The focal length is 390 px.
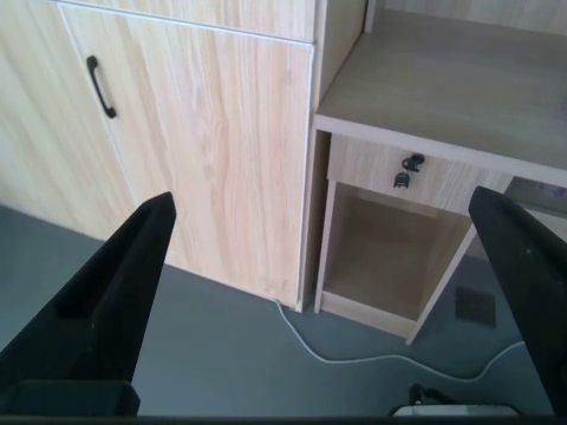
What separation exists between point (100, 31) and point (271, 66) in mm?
281

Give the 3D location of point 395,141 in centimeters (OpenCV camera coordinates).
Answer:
(16.2, -10.3, 56.4)

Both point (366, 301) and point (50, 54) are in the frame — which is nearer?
point (50, 54)

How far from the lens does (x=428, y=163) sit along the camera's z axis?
0.583 metres

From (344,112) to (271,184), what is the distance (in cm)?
19.8

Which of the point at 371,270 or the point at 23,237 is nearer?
the point at 371,270

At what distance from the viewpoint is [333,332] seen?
1009mm

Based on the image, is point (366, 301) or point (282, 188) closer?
point (282, 188)

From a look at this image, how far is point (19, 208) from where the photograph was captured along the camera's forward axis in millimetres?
1156

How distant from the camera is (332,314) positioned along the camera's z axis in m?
1.039

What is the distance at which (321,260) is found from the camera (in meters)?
0.866

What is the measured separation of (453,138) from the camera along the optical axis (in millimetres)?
549

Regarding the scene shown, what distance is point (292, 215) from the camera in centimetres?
75.3

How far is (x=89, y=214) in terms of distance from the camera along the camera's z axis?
102.4 centimetres

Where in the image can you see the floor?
(202,342)

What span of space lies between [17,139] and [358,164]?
0.789 m

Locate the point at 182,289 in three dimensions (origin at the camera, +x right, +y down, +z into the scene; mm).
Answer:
(-283, 218, 1078)

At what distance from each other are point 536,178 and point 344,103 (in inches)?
11.44
